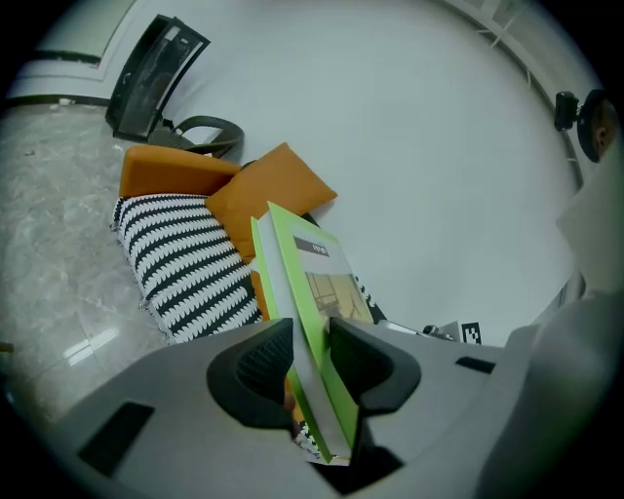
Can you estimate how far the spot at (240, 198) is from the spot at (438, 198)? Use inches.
Going straight from the spot at (438, 198) to the spot at (240, 198) covers 37 inches.
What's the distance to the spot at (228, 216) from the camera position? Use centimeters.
From the viewpoint of this photo, the spot at (228, 216) is 57 centimeters away.
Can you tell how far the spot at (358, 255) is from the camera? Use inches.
From where the picture was taken, the spot at (358, 255) is about 31 inches away.
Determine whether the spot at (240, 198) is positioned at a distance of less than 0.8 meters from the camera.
Yes.
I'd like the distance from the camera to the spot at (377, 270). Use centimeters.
Along the camera's viewing axis, the spot at (377, 270) is 76 centimeters out.
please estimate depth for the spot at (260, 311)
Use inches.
Measured from the camera, the spot at (260, 311) is 21 inches away.
